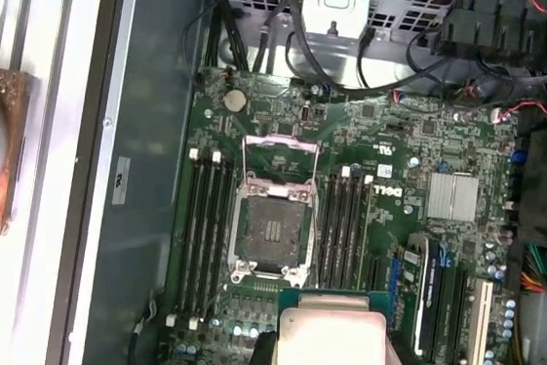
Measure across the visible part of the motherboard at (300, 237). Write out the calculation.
Actual size ≈ 30.9 cm
Endpoints: (175, 222), (506, 264)
Size in pixels = √((506 − 175)² + (264 − 222)²) = 334 px
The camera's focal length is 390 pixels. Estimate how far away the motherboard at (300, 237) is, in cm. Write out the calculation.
Distance from the camera = focal length × actual size / size in pixels = 390 × 30.9 / 334 = 36.1 cm
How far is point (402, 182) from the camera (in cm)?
36.0
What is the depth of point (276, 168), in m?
0.36
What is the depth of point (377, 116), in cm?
36.2
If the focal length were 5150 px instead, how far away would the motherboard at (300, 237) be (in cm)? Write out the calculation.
Distance from the camera = focal length × actual size / size in pixels = 5150 × 30.9 / 334 = 476.5 cm
